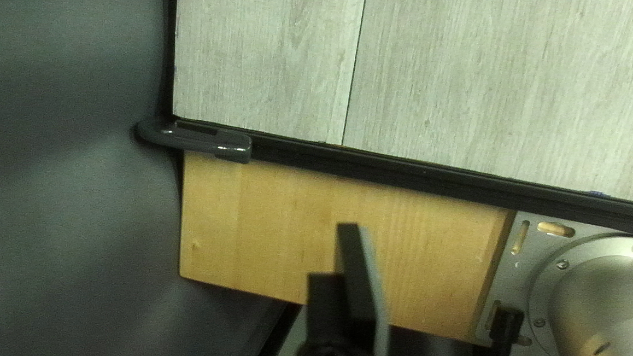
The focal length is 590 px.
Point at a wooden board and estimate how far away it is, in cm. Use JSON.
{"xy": [264, 209], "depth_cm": 54.6}
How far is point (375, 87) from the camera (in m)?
0.480
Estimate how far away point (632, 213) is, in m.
0.461
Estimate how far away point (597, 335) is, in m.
0.372
